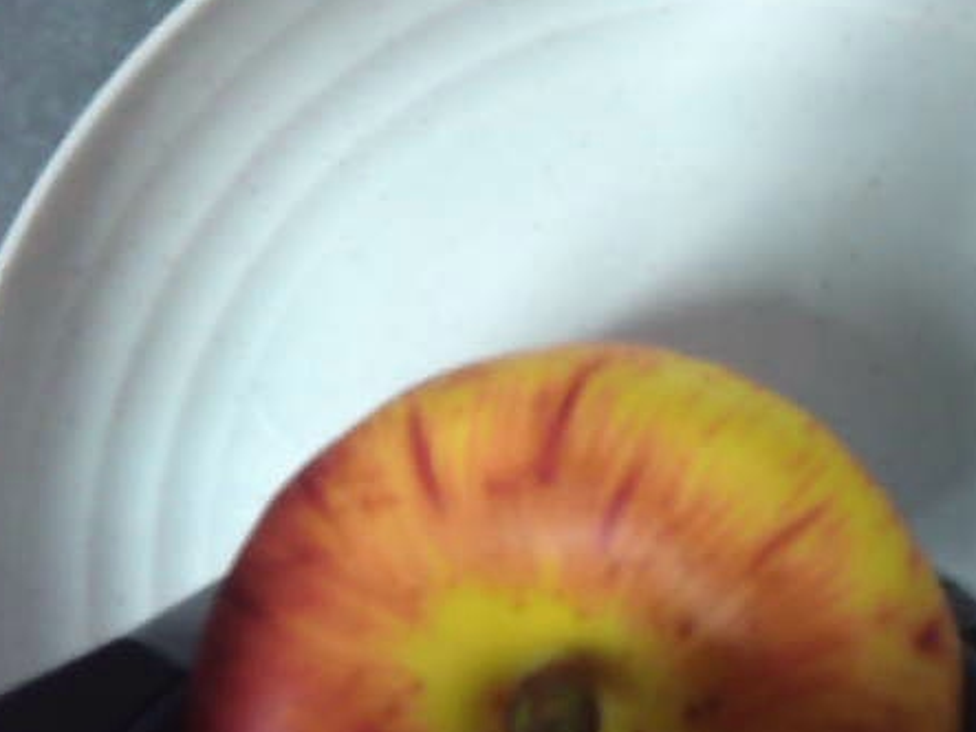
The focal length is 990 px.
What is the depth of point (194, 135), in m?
0.12
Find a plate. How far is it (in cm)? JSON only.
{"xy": [884, 122], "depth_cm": 13.0}
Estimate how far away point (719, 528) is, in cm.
7.9
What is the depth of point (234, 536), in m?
0.14
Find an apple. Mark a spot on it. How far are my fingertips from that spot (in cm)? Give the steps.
Where the fingertips would meet: at (585, 548), depth ≈ 13.4 cm
Apple: at (584, 574), depth ≈ 7.7 cm
Forward = object depth - fingertip depth = 7.7 - 13.4 = -5.7 cm
Right of the fingertips ≈ 0.0 cm
Down from the fingertips ≈ -0.9 cm
Straight-line distance = √(forward² + right² + down²) = √((-5.7)² + 0.0² + (-0.9)²) = 5.8 cm
